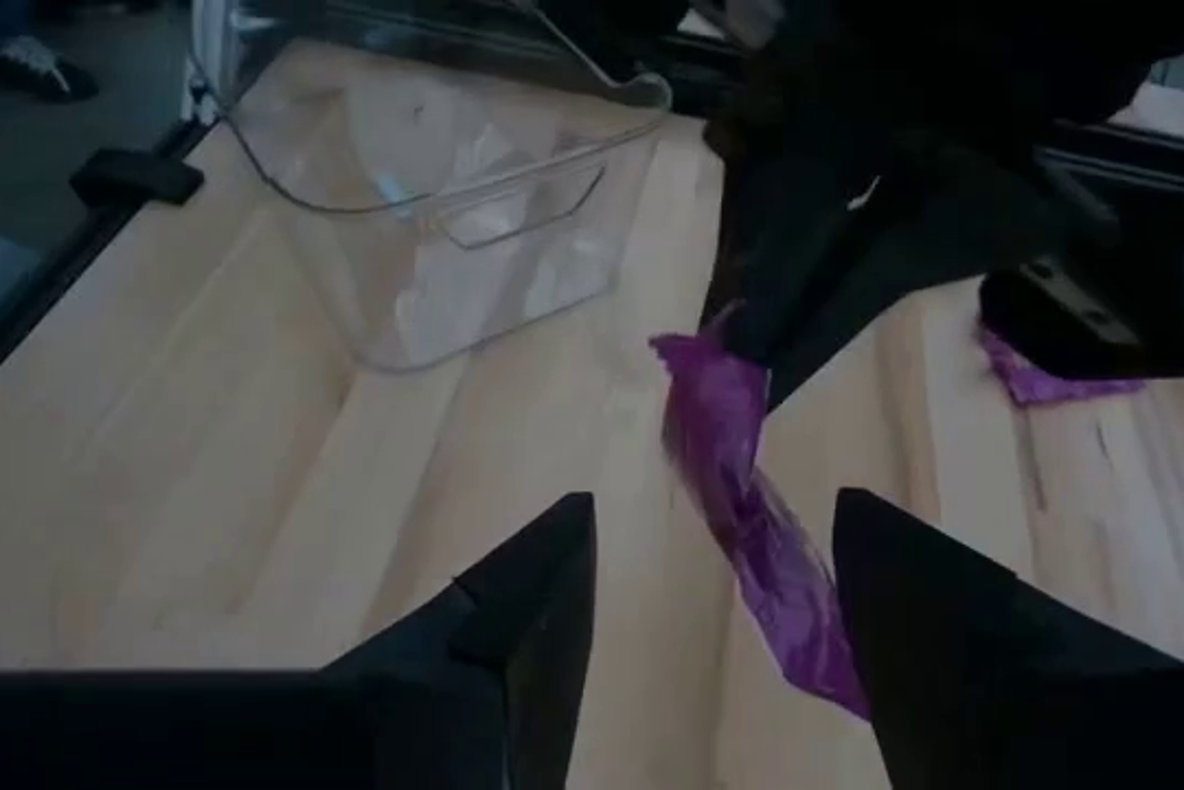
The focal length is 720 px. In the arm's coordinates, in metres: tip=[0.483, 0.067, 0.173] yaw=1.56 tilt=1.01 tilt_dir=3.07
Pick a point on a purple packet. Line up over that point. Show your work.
Purple packet: pixel (715, 409)
Spot straight below the gripper: (612, 757)
Offset right in the image ≈ 0.008 m
Offset up in the image ≈ 0.031 m
Image right, in the arm's axes = (cos(yaw), sin(yaw)) = (cos(1.56), sin(1.56)) = (0.011, 1.000)
Image up, in the arm's axes = (-sin(yaw), cos(yaw)) = (-1.000, 0.011)
Move = offset right * image right + offset up * image up = 0.008 * (0.011, 1.000) + 0.031 * (-1.000, 0.011) = (-0.031, 0.008) m
Goal = tip + move = (0.483, 0.067) + (-0.031, 0.008) = (0.452, 0.075) m
Distance to move = sqrt((-0.031)^2 + 0.008^2) = 0.032 m
Lined up already (within 0.02 m)? 0.032 >= 0.02, so no
